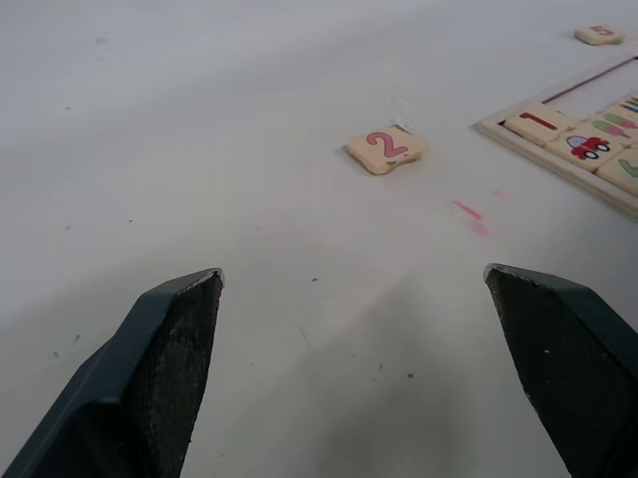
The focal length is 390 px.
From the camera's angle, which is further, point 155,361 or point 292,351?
point 292,351

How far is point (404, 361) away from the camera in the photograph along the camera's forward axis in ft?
0.409

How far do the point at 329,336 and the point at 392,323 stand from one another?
0.022m

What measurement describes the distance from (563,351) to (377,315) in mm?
69

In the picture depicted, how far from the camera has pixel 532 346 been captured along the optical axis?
8.3 centimetres

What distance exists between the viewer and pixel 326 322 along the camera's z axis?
5.26 inches

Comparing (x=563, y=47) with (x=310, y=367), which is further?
(x=563, y=47)

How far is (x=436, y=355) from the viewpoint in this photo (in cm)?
12.6

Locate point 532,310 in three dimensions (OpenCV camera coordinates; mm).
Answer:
(46, 15, 84)

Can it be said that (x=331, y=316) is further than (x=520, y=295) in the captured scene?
Yes

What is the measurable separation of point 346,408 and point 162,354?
66 millimetres

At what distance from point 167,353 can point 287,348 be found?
0.062m

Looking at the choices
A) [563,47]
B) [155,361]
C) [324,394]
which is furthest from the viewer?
[563,47]

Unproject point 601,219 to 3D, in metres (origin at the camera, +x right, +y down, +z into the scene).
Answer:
(0.129, -0.009, 0.177)

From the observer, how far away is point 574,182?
0.641ft

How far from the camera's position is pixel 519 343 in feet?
0.290

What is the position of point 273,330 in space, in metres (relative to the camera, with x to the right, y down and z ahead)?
(-0.015, 0.030, 0.130)

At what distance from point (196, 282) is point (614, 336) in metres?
0.080

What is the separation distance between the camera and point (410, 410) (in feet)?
0.372

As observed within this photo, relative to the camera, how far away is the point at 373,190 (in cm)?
18.3

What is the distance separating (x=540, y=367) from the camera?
8.0cm

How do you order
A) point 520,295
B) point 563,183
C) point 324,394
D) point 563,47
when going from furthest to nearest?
point 563,47 → point 563,183 → point 324,394 → point 520,295

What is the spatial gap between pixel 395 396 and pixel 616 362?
6.7 centimetres
